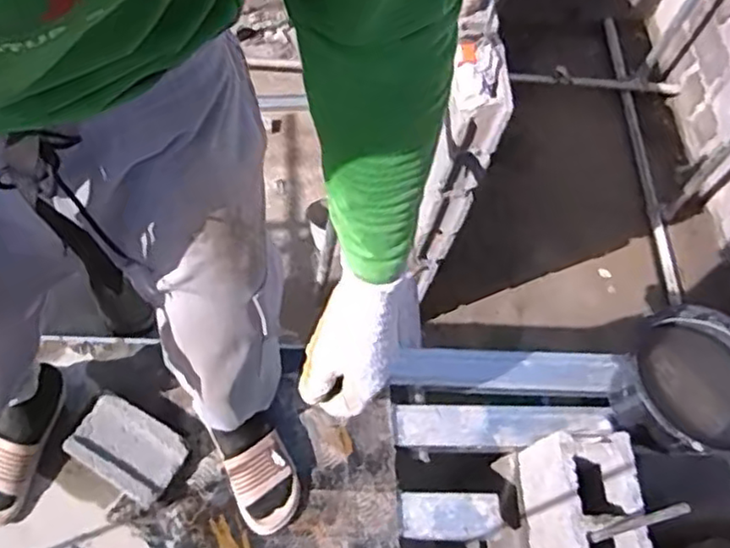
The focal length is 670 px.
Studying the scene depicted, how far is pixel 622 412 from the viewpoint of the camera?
4.249 ft

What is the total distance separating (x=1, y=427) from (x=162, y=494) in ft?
0.958

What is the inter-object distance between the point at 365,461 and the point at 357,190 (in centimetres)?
84.8

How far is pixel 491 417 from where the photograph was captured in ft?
4.180

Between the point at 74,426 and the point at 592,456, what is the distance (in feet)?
2.858

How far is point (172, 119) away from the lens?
0.481 m

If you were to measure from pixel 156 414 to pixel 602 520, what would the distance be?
2.421 ft

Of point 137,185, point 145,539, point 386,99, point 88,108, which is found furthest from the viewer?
point 145,539

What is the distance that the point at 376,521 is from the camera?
1156 millimetres

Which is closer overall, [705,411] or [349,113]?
[349,113]

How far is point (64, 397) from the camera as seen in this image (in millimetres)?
1149

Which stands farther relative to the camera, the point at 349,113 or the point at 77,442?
the point at 77,442

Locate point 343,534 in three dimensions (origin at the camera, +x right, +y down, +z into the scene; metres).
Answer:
(-0.042, 0.441, 1.141)

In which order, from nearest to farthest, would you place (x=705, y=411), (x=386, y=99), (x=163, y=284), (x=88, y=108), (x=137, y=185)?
(x=386, y=99)
(x=88, y=108)
(x=137, y=185)
(x=163, y=284)
(x=705, y=411)

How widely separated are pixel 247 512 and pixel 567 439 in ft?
1.775

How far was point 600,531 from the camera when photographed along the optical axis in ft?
3.396

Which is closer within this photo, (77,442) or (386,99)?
(386,99)

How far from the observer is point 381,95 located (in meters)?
0.376

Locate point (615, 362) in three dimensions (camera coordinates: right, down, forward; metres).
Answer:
(0.473, 0.169, 1.341)

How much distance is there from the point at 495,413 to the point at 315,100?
97.6 centimetres

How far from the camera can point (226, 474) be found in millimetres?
1147

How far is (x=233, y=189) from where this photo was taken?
0.569m

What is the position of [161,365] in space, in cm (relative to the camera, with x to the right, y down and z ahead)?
(-38.7, 17.2, 123.0)
